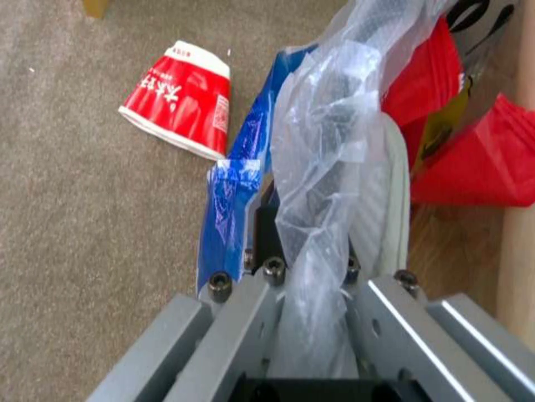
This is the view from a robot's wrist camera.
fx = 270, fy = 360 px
[INFO] object width the red-white cup at x=181, y=105 (mm): 133
[INFO] depth order the red-white cup at x=181, y=105 vs the white slipper at x=392, y=185 - farther: red-white cup
